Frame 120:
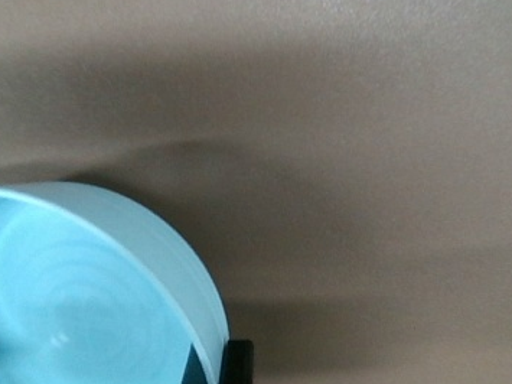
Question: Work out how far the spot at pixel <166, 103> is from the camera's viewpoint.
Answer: about 17.5 cm

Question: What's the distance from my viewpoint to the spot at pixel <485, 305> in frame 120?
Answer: about 18.7 cm

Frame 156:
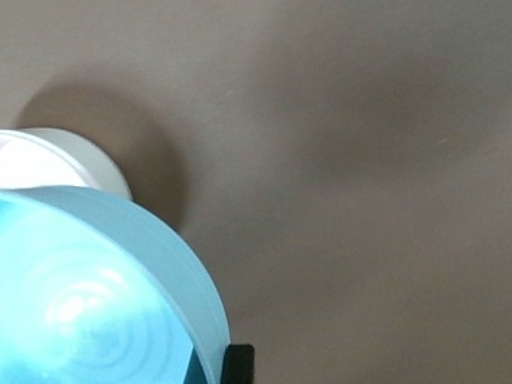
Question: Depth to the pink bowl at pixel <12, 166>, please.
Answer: about 30.0 cm

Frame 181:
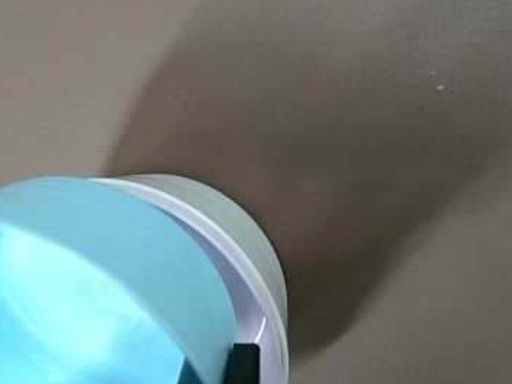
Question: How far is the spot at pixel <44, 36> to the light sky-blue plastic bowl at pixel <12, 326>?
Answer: about 11.1 cm

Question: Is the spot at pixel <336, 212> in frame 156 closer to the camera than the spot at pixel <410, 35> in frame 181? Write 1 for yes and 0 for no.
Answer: 0

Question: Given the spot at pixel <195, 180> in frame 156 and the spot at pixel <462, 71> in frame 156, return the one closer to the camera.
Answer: the spot at pixel <462, 71> in frame 156

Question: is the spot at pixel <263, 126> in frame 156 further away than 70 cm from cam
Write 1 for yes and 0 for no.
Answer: 0

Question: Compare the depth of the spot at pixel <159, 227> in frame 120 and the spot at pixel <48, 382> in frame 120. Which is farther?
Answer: the spot at pixel <48, 382> in frame 120

